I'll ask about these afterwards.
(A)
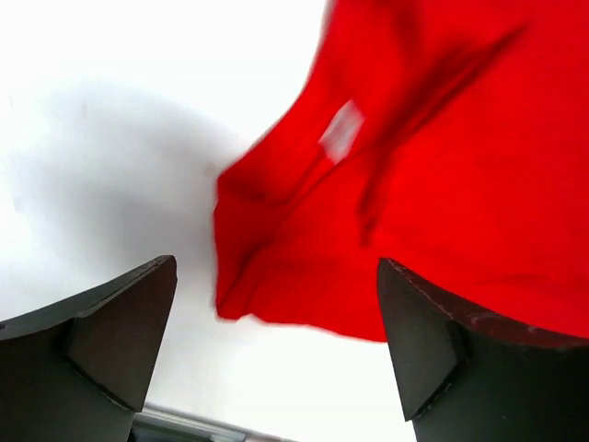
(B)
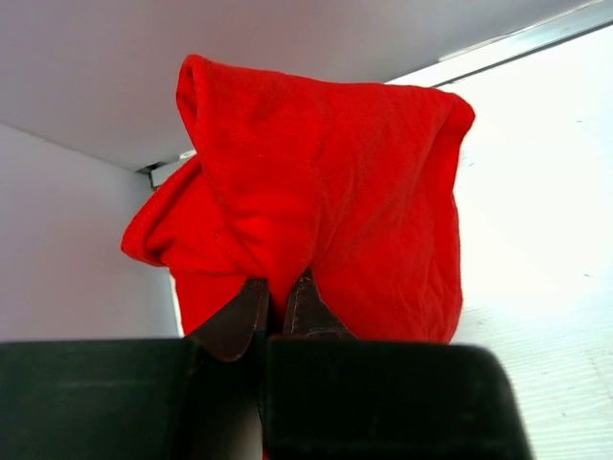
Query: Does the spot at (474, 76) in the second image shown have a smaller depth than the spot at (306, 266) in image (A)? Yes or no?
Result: no
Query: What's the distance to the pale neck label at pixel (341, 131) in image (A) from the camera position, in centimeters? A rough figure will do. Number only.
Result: 23
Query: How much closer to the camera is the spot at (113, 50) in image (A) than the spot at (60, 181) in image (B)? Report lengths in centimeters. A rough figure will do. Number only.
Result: 18
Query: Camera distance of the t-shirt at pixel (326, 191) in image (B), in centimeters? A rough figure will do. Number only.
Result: 15
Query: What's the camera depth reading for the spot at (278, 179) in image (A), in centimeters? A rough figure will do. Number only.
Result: 24
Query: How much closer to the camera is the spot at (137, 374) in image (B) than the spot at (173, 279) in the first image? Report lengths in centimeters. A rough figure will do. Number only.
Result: 12
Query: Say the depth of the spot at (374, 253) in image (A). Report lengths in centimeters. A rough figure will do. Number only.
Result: 26
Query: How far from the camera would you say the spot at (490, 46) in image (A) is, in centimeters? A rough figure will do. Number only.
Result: 22
